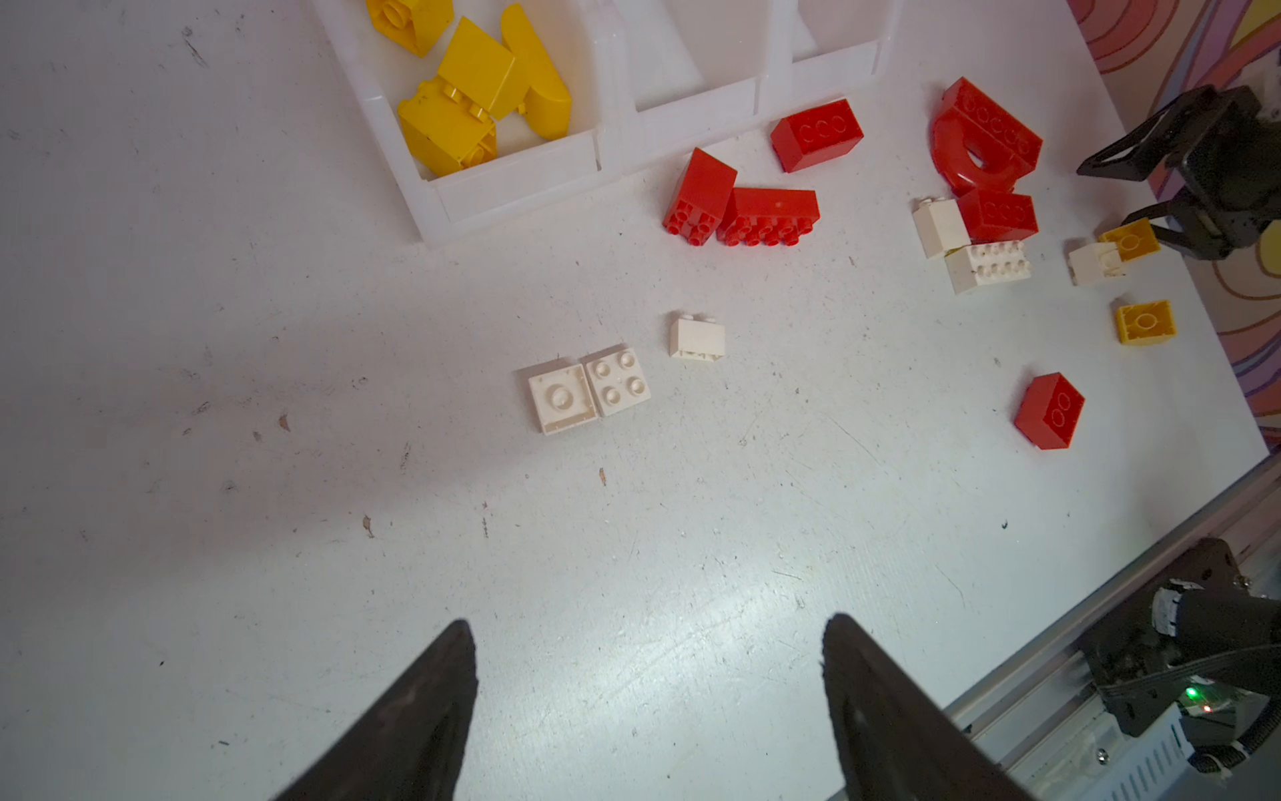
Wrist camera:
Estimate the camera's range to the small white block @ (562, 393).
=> Approx. 10.2 in.
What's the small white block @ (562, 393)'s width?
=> Approx. 1.3 in.
